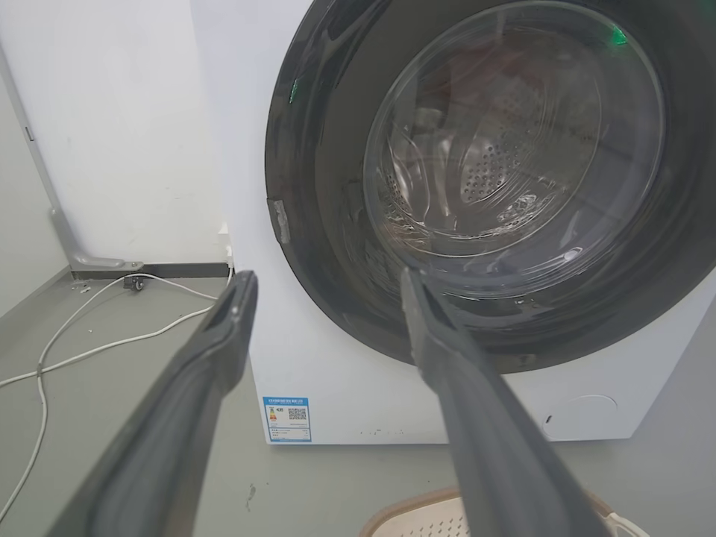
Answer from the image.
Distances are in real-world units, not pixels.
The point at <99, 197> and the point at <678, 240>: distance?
About 1.252 meters.
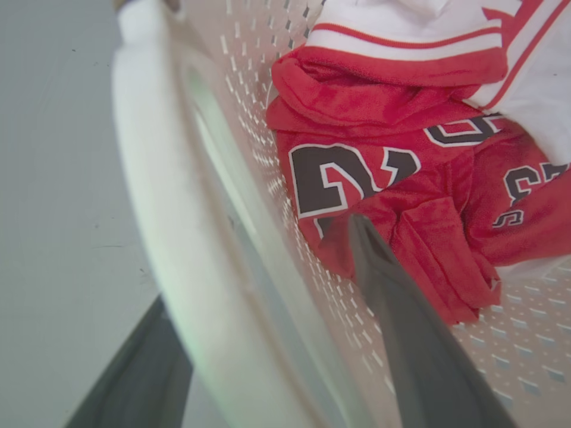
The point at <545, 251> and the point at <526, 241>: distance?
About 0.016 meters.
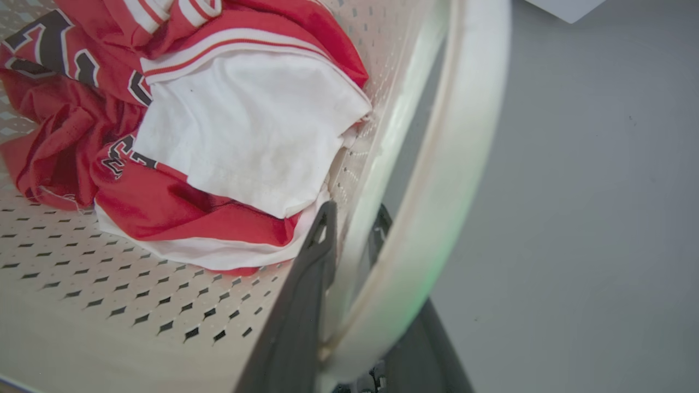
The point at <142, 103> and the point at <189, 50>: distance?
About 0.054 meters.
